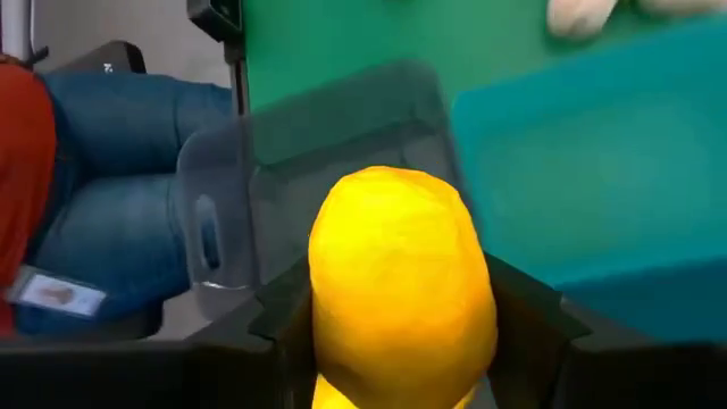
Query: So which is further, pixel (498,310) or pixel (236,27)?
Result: Pixel (236,27)
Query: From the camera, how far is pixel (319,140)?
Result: Approx. 309 mm
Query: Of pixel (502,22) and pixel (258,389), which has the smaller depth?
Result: Pixel (258,389)
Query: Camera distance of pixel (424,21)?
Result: Approx. 313 mm
